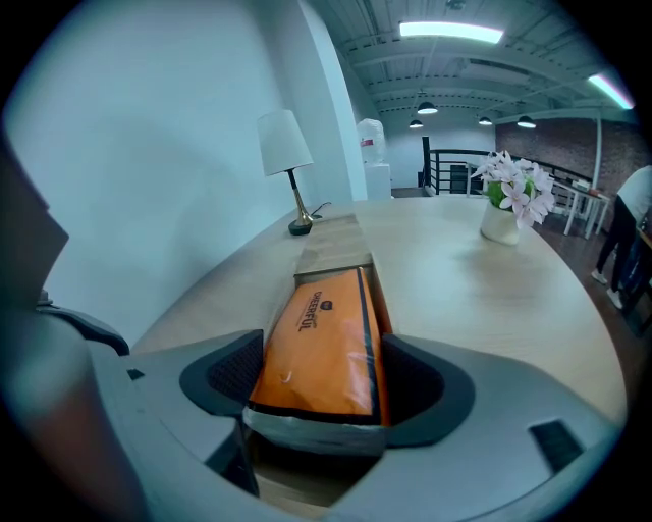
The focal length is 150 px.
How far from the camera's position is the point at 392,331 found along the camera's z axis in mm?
103

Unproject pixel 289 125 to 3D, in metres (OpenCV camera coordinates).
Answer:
(-0.096, -0.372, 0.346)

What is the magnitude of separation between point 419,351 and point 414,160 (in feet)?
18.332

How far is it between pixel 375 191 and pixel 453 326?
159.1 cm

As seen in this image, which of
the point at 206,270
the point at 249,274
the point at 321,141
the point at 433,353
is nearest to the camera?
the point at 433,353

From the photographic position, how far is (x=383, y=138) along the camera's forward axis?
4.123ft

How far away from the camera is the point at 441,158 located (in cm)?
294.4

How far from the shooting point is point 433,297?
204 millimetres

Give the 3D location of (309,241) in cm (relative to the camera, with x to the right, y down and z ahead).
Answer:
(-2.8, -3.4, 28.8)

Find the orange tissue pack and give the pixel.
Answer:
(324, 326)

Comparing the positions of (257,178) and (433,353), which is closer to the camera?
(433,353)

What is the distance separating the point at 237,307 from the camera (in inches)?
11.32

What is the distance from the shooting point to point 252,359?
69mm

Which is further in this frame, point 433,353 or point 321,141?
point 321,141

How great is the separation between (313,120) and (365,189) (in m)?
0.756

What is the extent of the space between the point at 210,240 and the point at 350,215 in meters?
0.476

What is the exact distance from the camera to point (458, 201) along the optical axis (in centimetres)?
46.8

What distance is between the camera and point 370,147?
130.7 cm
